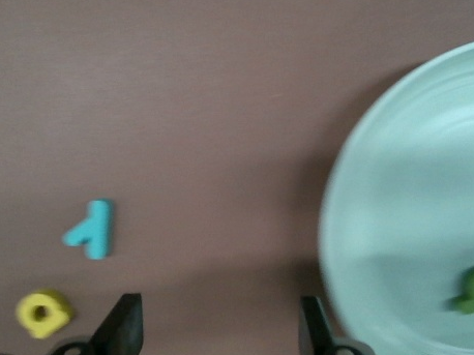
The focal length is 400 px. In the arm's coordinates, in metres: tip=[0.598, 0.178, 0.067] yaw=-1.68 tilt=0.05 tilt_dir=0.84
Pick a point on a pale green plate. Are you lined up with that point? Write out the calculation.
Pale green plate: pixel (454, 177)
Going straight down, the gripper lands at: (234, 260)
Offset right in the image ≈ 0.123 m
Offset up in the image ≈ 0.050 m
Image right, in the arm's axes = (cos(yaw), sin(yaw)) = (cos(-1.68), sin(-1.68)) = (-0.109, -0.994)
Image up, in the arm's axes = (-sin(yaw), cos(yaw)) = (0.994, -0.109)
Move = offset right × image right + offset up × image up = 0.123 × (-0.109, -0.994) + 0.050 × (0.994, -0.109) = (0.036, -0.128) m
Target = tip + move = (0.598, 0.178) + (0.036, -0.128) = (0.634, 0.050) m
Distance to move = √(0.036² + (-0.128)²) = 0.133 m
Lined up (within 0.02 m)? 0.133 ≥ 0.02, so no
